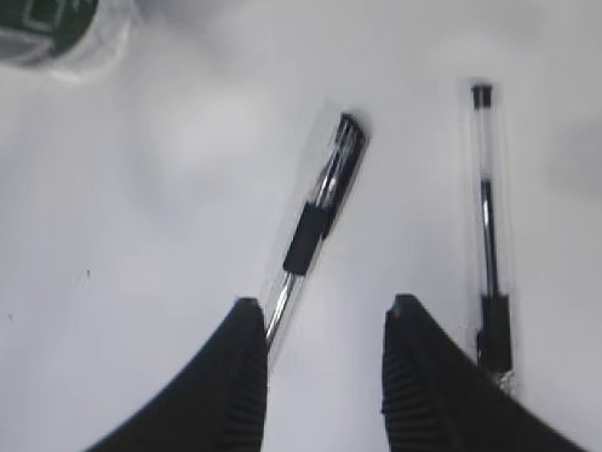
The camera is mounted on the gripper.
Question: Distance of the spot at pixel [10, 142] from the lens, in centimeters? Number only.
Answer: 25.8

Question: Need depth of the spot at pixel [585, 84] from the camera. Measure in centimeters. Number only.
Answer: 21.7

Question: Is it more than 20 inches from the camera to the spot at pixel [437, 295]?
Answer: No

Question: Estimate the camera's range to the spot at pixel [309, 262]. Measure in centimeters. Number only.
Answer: 23.9

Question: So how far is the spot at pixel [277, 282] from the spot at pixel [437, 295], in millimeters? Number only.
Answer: 65

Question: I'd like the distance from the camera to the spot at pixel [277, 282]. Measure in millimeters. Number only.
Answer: 248

